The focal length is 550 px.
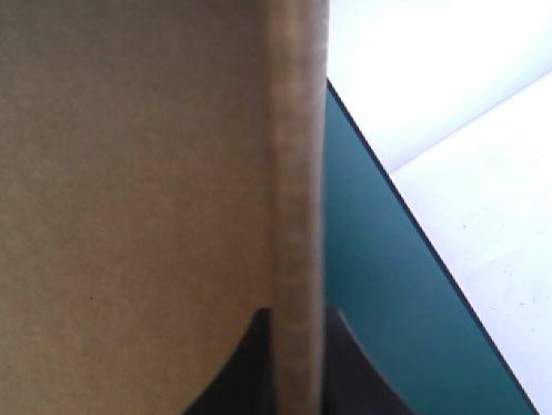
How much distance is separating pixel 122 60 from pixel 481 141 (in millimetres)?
203

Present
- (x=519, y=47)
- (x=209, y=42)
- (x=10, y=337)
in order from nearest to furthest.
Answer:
(x=209, y=42)
(x=10, y=337)
(x=519, y=47)

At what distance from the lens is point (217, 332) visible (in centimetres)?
18.5

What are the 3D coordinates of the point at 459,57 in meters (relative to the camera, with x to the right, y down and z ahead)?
(0.102, -0.084, 0.305)

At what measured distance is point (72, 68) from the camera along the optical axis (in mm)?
171

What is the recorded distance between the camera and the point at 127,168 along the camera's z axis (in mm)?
176

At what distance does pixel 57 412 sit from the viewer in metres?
0.201

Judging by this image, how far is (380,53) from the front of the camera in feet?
1.011

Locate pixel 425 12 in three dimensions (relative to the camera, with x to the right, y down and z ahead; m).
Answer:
(0.084, -0.109, 0.306)

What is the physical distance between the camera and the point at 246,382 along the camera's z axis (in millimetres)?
88

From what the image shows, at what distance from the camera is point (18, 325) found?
194 millimetres

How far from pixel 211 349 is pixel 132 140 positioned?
7.4 cm

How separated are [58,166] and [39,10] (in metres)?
0.047

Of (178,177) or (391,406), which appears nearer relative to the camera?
(391,406)

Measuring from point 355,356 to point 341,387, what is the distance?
0.036 ft

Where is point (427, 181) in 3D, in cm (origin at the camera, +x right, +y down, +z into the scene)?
(8.2, -1.4, 29.6)

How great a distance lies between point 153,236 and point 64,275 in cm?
3.4

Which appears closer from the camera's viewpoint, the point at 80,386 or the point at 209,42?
the point at 209,42

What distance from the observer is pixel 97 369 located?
194mm

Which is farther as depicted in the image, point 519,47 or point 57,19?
point 519,47

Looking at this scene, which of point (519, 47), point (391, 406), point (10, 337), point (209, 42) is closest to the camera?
point (391, 406)

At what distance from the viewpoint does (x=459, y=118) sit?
30.3 centimetres
